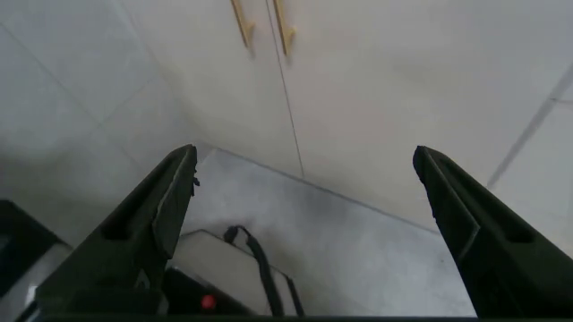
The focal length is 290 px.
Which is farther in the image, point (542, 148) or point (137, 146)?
point (137, 146)

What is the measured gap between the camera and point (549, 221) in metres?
0.47

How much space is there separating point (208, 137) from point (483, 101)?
750 mm

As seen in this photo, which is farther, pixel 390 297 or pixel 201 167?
pixel 201 167

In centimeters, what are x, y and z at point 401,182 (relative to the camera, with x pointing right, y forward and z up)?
(23.2, 59.2, -4.5)

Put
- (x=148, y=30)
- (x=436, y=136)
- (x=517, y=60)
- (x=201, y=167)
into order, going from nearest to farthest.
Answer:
(x=517, y=60), (x=436, y=136), (x=148, y=30), (x=201, y=167)

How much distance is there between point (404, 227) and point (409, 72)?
500 mm

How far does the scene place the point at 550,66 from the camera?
31.2cm

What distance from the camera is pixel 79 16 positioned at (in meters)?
0.61

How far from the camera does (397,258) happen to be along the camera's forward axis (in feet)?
2.44

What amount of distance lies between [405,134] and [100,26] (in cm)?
67.6

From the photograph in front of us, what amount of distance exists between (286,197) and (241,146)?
0.21m

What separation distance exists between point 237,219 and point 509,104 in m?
0.75

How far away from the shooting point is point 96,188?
2.527 feet

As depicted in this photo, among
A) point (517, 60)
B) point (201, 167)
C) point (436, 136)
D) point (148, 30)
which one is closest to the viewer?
point (517, 60)

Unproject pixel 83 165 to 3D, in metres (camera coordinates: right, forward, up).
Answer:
(-0.500, 0.723, -0.016)

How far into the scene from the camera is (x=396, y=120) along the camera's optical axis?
47.9 centimetres

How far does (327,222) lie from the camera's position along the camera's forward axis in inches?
33.02

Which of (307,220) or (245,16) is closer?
(245,16)

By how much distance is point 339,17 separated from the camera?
39.1 centimetres

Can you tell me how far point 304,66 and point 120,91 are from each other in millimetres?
502

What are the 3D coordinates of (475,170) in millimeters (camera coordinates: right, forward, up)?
(303, 470, -18)

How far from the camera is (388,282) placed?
722mm
